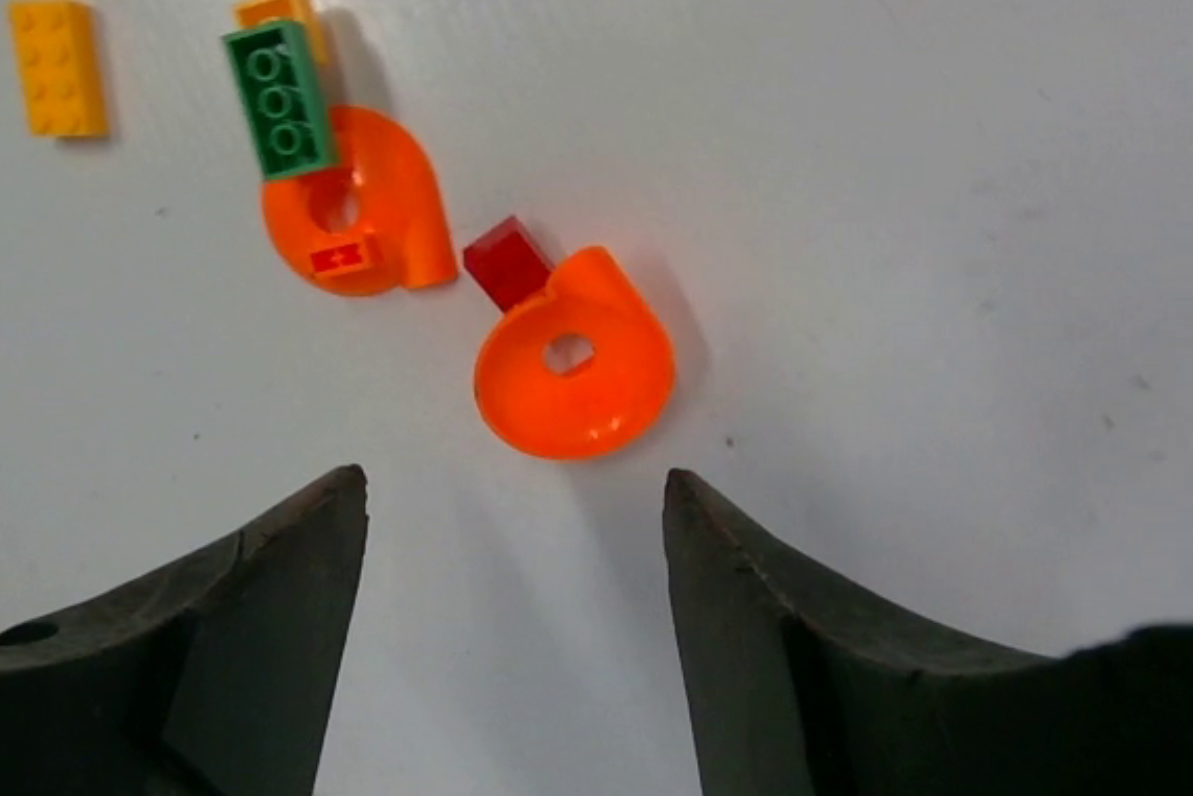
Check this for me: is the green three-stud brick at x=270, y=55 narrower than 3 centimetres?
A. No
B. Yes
B. Yes
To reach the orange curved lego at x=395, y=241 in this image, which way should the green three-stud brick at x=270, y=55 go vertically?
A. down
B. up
A. down
